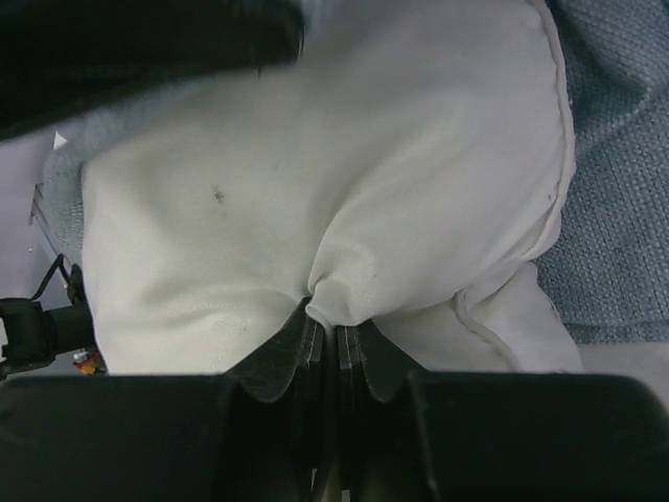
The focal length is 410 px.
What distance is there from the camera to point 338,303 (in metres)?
0.12

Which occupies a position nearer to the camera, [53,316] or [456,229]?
[456,229]

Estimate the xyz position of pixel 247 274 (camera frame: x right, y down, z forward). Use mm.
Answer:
(-30, 9, 147)

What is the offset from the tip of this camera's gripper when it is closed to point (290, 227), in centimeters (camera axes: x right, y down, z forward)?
(-1.2, -2.6, -0.7)

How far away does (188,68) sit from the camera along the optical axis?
0.268 feet

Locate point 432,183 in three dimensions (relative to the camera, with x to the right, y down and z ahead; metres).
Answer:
(0.029, -0.019, 0.121)

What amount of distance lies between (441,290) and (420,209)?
0.083 ft

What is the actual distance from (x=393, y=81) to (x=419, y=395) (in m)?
0.12

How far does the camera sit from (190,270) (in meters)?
0.15

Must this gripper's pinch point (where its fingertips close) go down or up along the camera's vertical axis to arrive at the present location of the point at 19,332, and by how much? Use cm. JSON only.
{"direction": "down", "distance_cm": 8.1}

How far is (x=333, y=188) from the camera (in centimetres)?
13.7

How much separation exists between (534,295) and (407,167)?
2.58 inches

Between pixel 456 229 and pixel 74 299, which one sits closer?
pixel 456 229

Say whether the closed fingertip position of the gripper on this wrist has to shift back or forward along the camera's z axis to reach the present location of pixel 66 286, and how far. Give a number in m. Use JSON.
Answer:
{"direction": "forward", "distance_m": 0.485}

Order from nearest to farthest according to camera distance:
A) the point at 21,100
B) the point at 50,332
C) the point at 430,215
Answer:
the point at 21,100 → the point at 430,215 → the point at 50,332

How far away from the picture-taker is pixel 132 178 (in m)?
0.17

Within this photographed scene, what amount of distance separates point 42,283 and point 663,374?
0.81 metres

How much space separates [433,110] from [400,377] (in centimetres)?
8.3

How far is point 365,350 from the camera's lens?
0.09 meters

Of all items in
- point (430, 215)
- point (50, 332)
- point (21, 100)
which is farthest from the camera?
point (50, 332)

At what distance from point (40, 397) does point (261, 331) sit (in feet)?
0.35

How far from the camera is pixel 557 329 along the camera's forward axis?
142 mm

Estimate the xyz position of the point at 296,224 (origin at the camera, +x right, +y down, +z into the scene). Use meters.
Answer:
(-0.012, -0.009, 0.142)

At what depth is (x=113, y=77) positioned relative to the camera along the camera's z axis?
0.08m

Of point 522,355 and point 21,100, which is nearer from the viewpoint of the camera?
point 21,100

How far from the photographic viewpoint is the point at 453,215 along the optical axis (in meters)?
0.12

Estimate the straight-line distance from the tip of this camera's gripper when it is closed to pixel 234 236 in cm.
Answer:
4.0
